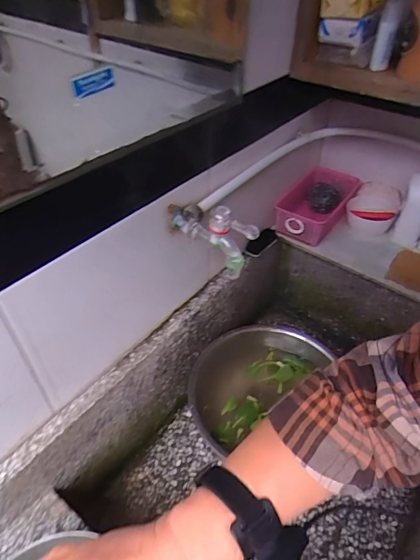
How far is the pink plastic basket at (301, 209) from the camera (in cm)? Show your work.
Opposite edges: (341, 172), (287, 236)
Real size ≈ 16.8 cm
Size in the image = √((341 − 287)² + (236 − 172)²) = 84 px
Focal length ≈ 390 px
Depth = focal length × real size / size in the image = 390 × 16.8 / 84 = 78.0 cm
